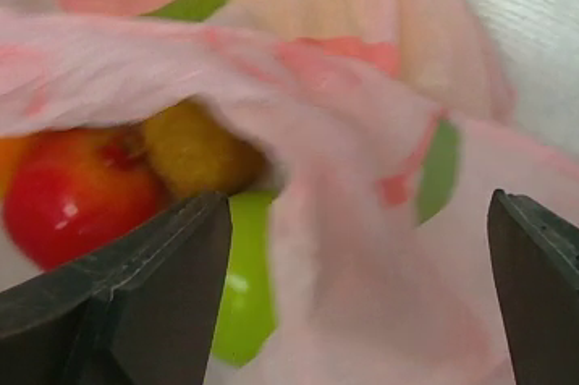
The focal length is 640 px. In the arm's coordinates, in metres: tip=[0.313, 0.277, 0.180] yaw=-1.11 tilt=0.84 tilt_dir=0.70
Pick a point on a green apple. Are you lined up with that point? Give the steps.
Green apple: at (241, 290)
Where the gripper would land if lowered vertically: (438, 135)
Error right in the picture ≈ -0.070 m
Error up in the picture ≈ -0.060 m
Picture right, in the arm's axes = (cos(yaw), sin(yaw)) = (cos(-1.11), sin(-1.11)) = (0.445, -0.896)
Picture up, in the arm's axes = (-sin(yaw), cos(yaw)) = (0.896, 0.445)
Move = error right × picture right + error up × picture up = -0.070 × (0.445, -0.896) + (-0.060) × (0.896, 0.445) = (-0.085, 0.036) m
Goal = tip + move = (0.313, 0.277) + (-0.085, 0.036) = (0.228, 0.313) m
Distance to move = √((-0.085)² + 0.036²) = 0.092 m
Lined up (within 0.02 m)? 0.092 ≥ 0.02, so no
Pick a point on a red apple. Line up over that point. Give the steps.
Red apple: at (80, 194)
Where the gripper would land if lowered vertically: (438, 135)
Error right in the picture ≈ -0.158 m
Error up in the picture ≈ -0.028 m
Picture right, in the arm's axes = (cos(yaw), sin(yaw)) = (cos(-1.11), sin(-1.11)) = (0.445, -0.896)
Picture up, in the arm's axes = (-sin(yaw), cos(yaw)) = (0.896, 0.445)
Move = error right × picture right + error up × picture up = -0.158 × (0.445, -0.896) + (-0.028) × (0.896, 0.445) = (-0.095, 0.129) m
Goal = tip + move = (0.313, 0.277) + (-0.095, 0.129) = (0.218, 0.406) m
Distance to move = √((-0.095)² + 0.129²) = 0.160 m
Lined up before moving (within 0.02 m)? 0.160 ≥ 0.02, so no
